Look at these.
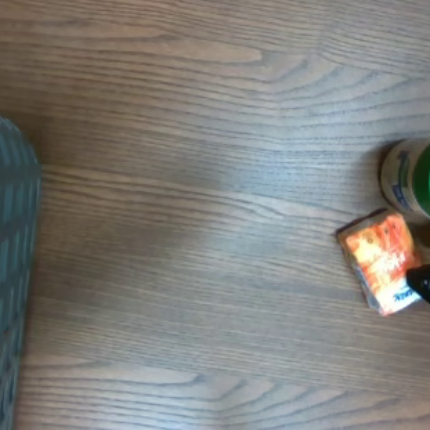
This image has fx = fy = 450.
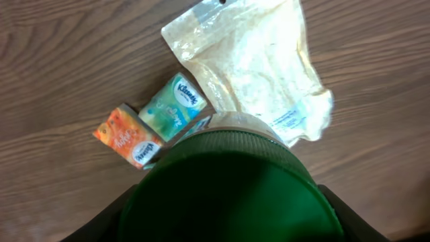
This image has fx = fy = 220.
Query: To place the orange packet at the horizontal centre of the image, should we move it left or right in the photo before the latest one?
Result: Left
